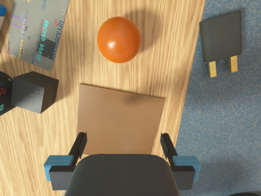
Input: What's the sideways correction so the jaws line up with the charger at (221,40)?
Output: 10 centimeters to the right, roughly.
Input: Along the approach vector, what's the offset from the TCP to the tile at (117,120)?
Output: The tile at (117,120) is 5 centimeters ahead.
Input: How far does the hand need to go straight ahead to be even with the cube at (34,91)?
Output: Close to 3 centimeters.
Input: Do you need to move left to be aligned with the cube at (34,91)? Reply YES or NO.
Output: YES.
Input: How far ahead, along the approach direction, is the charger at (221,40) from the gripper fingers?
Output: It's 3 centimeters.
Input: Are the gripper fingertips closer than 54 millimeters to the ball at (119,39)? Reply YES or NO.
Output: NO.
